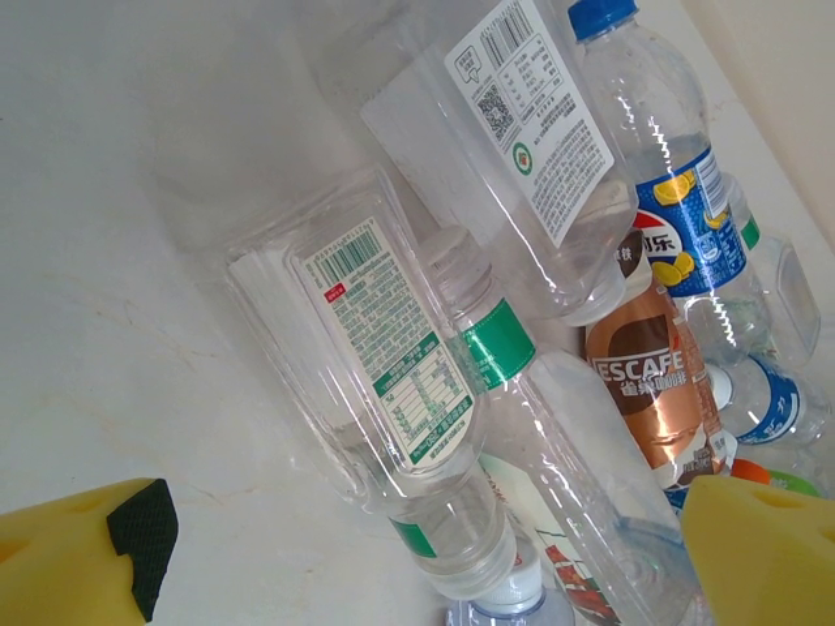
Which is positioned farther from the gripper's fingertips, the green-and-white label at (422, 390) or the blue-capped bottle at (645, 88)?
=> blue-capped bottle
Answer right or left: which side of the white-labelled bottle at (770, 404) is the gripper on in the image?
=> left
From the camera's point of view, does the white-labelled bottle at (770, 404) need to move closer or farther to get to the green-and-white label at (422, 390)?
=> closer
